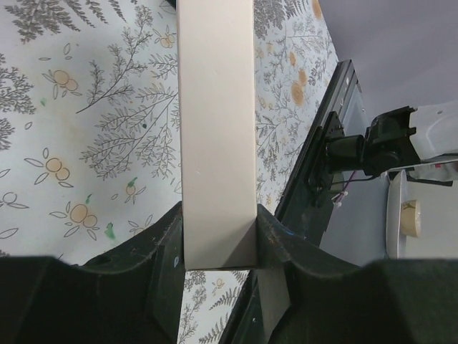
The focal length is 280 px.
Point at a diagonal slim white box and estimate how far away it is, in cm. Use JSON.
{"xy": [215, 28], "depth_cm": 11.6}
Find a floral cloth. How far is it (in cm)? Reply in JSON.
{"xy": [89, 118], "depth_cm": 20.5}
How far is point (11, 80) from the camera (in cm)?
17.1
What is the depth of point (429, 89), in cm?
63.3
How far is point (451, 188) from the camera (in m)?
1.515
